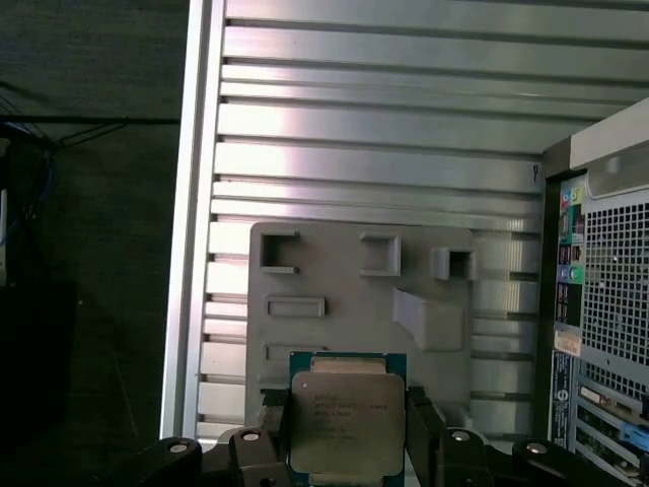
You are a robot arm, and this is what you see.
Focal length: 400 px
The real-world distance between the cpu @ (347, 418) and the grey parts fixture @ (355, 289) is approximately 24.3 cm.
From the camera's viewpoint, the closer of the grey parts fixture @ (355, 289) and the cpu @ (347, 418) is the cpu.
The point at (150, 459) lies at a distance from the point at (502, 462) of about 9.2 cm.
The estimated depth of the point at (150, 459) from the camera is 9.8 cm.
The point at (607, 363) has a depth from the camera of 30.3 cm.
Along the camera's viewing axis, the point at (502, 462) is 10.9 cm out.
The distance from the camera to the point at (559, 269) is 37.4 cm.
